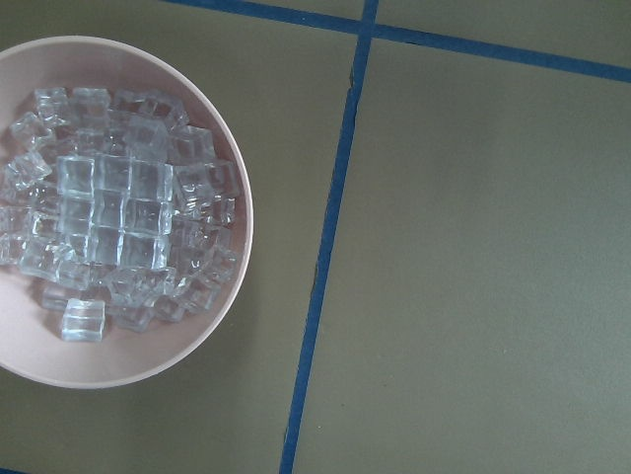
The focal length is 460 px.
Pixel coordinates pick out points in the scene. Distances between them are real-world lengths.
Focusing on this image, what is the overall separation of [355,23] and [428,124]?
0.305 ft

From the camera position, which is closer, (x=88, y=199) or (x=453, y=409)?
(x=88, y=199)

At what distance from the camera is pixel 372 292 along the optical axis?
355mm

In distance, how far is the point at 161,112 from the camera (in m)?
0.30

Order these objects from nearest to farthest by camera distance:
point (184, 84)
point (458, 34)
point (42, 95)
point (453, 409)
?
point (184, 84) < point (42, 95) < point (458, 34) < point (453, 409)

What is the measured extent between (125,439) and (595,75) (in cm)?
46.2

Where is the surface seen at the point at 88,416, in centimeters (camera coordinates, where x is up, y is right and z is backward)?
(-14.7, -18.5, -36.9)

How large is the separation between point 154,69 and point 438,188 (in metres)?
0.21

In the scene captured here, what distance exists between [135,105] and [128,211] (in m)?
0.07

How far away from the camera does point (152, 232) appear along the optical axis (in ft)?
0.97

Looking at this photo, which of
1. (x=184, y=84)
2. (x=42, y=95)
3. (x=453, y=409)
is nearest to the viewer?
(x=184, y=84)

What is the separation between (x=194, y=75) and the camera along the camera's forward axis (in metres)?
0.34

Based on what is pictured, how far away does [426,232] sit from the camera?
13.80 inches

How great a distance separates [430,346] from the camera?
35.8 cm

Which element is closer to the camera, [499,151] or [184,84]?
[184,84]

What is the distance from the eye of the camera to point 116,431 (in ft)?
1.21

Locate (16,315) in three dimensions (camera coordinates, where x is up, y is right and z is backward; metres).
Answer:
(-0.053, -0.200, -0.303)

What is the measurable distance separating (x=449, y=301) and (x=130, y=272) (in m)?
0.23

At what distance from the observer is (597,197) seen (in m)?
0.34

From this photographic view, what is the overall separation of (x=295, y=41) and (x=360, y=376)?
26.2 centimetres

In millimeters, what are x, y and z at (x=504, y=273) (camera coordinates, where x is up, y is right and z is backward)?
(-29, 145, -352)

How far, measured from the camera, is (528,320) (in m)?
0.35

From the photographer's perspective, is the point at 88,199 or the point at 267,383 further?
the point at 267,383
